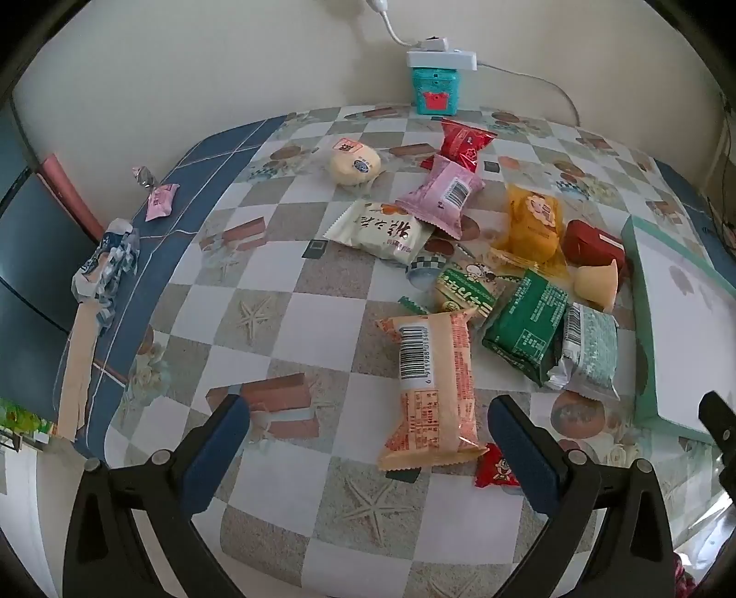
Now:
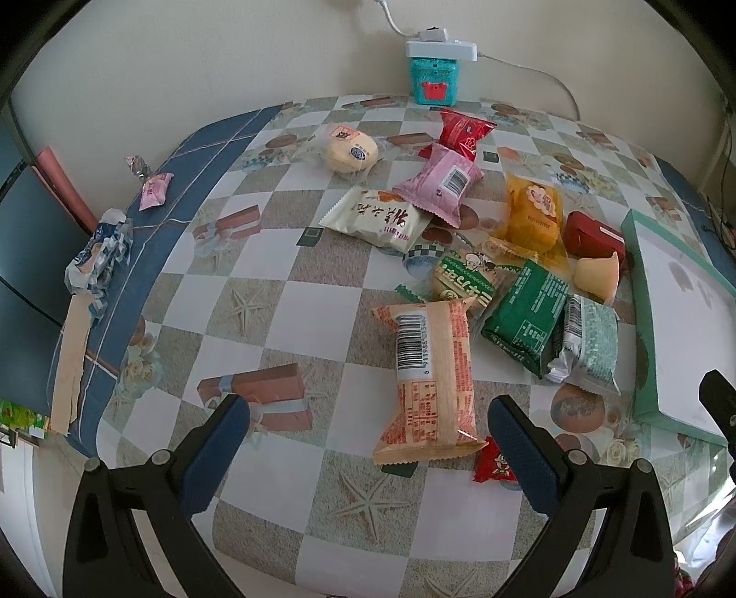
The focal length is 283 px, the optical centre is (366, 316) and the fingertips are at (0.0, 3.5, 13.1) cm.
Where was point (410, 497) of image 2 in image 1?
[413, 502]
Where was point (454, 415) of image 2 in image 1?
[455, 422]
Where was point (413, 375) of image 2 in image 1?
[416, 384]
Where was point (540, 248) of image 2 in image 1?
[540, 257]
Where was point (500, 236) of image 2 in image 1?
[501, 247]
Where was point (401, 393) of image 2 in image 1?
[404, 402]
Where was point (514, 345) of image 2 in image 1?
[515, 354]
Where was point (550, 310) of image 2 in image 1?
[550, 319]
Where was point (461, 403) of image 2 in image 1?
[462, 411]
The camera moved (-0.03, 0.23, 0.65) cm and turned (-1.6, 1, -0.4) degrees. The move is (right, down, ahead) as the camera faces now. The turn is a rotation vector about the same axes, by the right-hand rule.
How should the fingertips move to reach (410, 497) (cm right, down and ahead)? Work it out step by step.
In image 1: (413, 502)
Lens distortion: too large to triangulate
Depth by eye ≈ 14.6 cm
Right of the camera ≈ 2.6 cm
Down from the camera ≈ 11.1 cm
From the fingertips = (right, down, depth) - fingertips = (2.6, 11.1, 14.6) - (0.0, 3.5, 13.1) = (2.6, 7.6, 1.5) cm
If I closed now, would that point be between the fingertips? no
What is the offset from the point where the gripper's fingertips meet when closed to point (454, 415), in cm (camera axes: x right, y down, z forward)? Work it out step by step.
In image 1: (455, 422)
Lens distortion: small
Corrected for the turn = (455, 422) rotated by (1.6, -1, 0.4) degrees = (448, 413)
Parallax in x = 448 - 454 = -6 px, too small to triangulate
Depth by eye ≈ 13.7 cm
Right of the camera ≈ 4.6 cm
Down from the camera ≈ 5.2 cm
From the fingertips = (right, down, depth) - fingertips = (4.6, 5.2, 13.7) - (0.0, 3.5, 13.1) = (4.6, 1.7, 0.6) cm
If I closed now, would that point be between the fingertips? no
